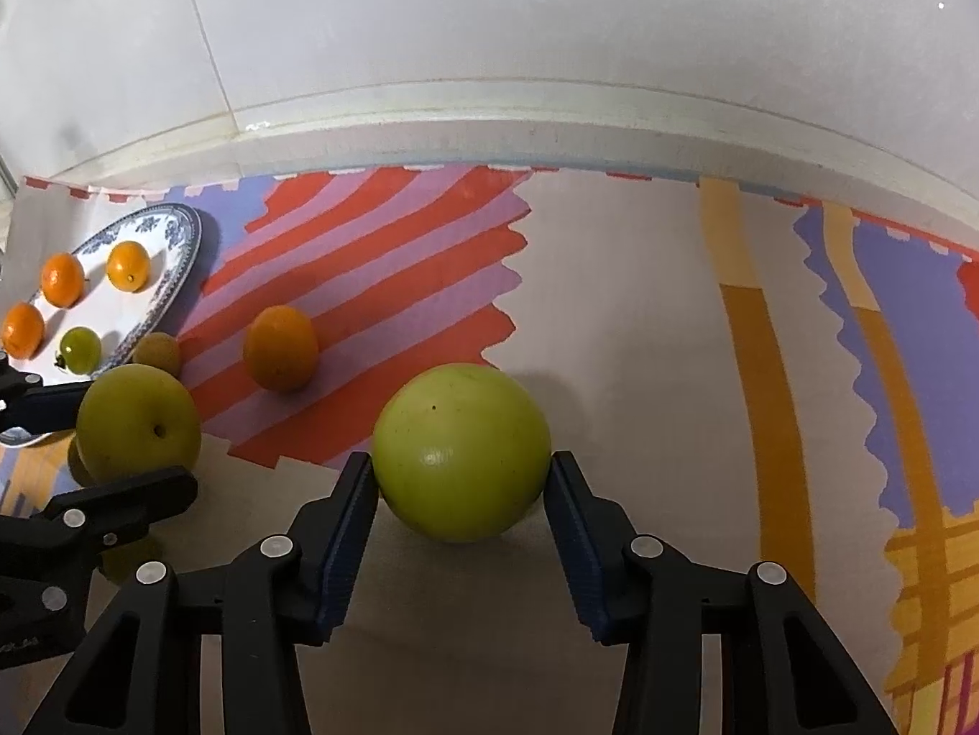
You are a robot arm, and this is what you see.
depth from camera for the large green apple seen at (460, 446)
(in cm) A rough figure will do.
Close to 10 cm.
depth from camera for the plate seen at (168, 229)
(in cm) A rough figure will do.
Close to 26 cm.
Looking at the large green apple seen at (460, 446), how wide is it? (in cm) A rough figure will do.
It measures about 5 cm.
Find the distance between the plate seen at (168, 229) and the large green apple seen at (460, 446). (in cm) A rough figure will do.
Straight line: 28 cm.
